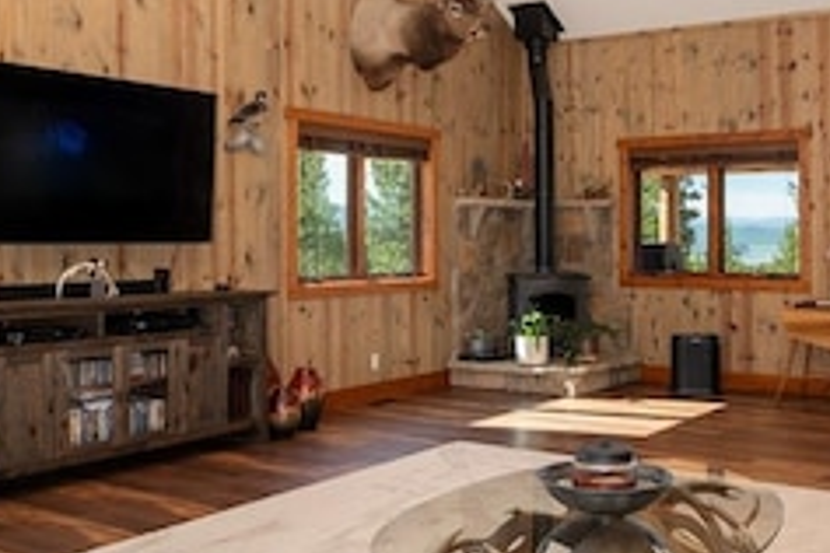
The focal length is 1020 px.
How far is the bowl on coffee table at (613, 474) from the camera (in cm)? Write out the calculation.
Endpoints: (540, 478), (672, 478)
True span: about 36.2 cm
Apparent span = 672 - 540 = 132 px
Distance from the camera = focal length * true span / apparent span = 1020 * 36.2 / 132 = 279.7 cm
